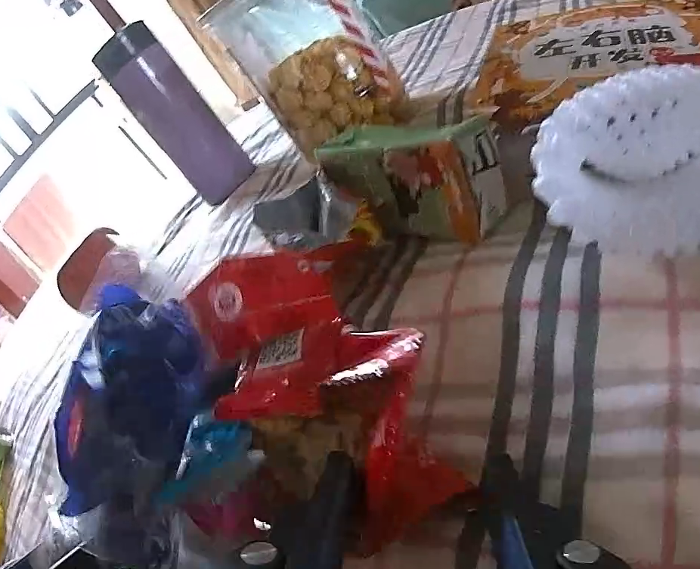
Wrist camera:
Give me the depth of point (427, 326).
165 mm from the camera.

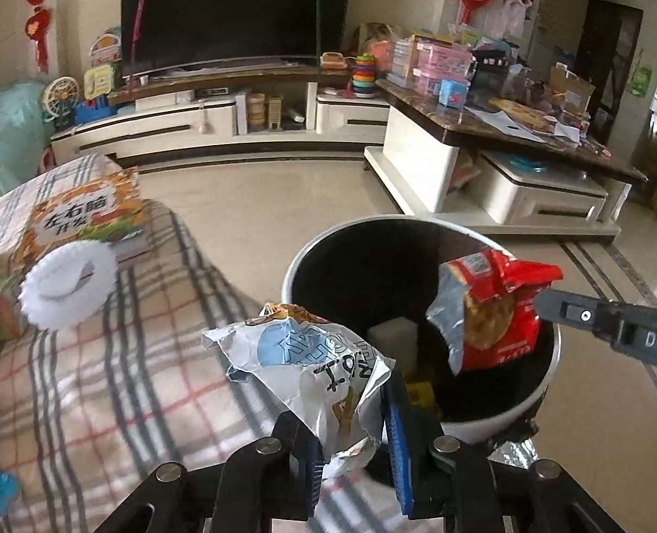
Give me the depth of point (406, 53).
1079 mm from the camera.

